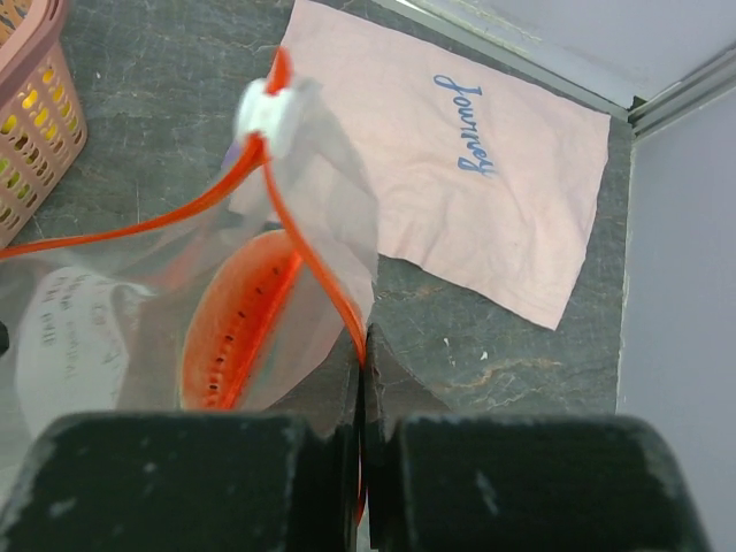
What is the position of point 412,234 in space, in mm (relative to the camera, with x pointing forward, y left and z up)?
(472, -47, 46)

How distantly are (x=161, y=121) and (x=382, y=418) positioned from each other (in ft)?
1.449

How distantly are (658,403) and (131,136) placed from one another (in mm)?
624

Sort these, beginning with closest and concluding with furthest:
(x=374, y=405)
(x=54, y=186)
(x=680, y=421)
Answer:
(x=374, y=405) < (x=54, y=186) < (x=680, y=421)

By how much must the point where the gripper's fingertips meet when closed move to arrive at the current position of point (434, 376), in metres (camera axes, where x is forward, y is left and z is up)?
(0.310, -0.070, -0.085)

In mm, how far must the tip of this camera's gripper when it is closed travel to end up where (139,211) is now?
336

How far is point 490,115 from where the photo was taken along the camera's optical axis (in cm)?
51.8

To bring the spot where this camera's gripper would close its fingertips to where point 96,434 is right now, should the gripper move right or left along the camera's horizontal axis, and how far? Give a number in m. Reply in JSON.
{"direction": "left", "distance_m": 0.019}

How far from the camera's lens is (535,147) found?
53.0 centimetres

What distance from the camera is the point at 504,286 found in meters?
0.498

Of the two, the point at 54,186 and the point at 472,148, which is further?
the point at 472,148

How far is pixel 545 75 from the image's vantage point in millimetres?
609

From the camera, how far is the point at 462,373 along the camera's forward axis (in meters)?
0.470

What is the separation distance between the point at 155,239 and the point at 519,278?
0.377m

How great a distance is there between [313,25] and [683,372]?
0.558 metres

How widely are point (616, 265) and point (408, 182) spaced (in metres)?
0.301

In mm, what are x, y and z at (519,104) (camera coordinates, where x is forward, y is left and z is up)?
(534, -181, 207)

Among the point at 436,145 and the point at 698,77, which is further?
the point at 698,77

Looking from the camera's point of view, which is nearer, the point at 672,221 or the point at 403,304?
the point at 403,304

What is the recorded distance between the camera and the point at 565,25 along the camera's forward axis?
22.49 inches

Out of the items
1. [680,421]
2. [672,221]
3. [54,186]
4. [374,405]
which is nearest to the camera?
[374,405]

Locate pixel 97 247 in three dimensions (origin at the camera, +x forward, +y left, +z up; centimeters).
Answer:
(38.5, 23.4, 2.6)

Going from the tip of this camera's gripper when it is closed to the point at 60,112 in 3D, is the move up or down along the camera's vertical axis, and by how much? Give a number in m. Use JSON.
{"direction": "up", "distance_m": 0.138}

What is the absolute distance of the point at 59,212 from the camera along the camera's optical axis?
15.11 inches

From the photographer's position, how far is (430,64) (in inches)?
19.96

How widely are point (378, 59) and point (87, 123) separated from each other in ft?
0.979

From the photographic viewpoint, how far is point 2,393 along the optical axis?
342 millimetres
